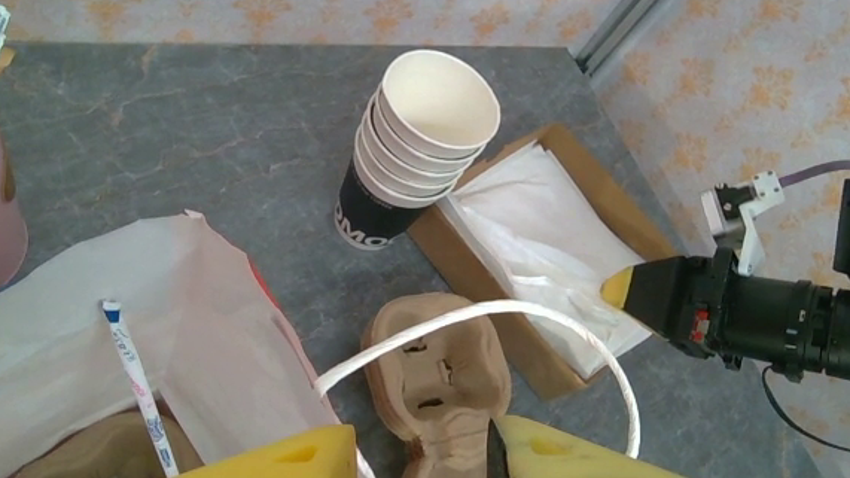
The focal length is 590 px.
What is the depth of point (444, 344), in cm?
48.0
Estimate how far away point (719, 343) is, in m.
0.385
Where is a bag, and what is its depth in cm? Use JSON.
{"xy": [32, 364], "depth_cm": 20.0}
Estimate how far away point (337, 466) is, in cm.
7.8
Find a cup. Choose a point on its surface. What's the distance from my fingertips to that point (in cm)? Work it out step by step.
Where the fingertips would meet: at (421, 448), depth ~ 9.4 cm
Cup: at (439, 104), depth ~ 44.6 cm
Ahead = object depth - fingertip depth = 44.6 - 9.4 = 35.2 cm
Right of the fingertips ~ 1.9 cm
Down from the fingertips ~ -13.2 cm
Total distance = sqrt(ahead**2 + right**2 + down**2) = sqrt(35.2**2 + 1.9**2 + (-13.2)**2) = 37.6 cm
